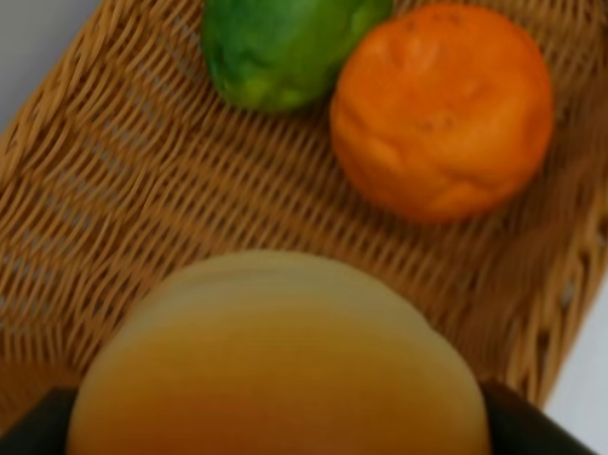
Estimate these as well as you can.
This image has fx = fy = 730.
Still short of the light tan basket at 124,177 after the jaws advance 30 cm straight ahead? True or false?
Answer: False
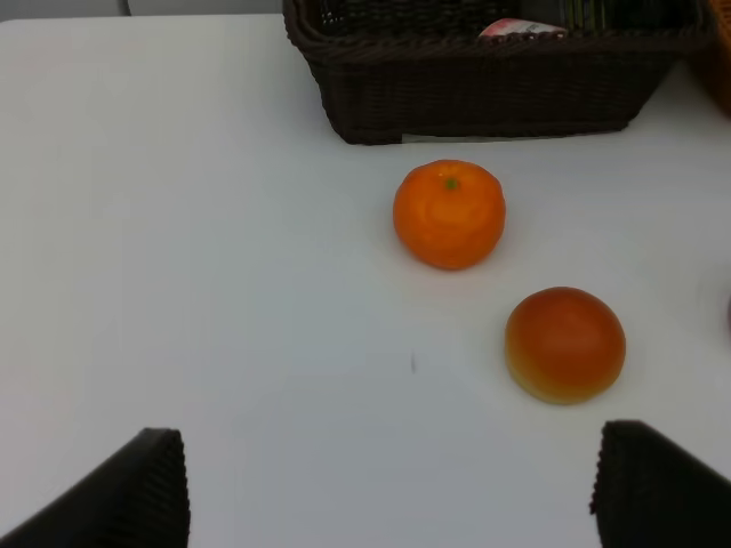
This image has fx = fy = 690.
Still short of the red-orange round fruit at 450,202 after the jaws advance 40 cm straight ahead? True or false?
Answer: False
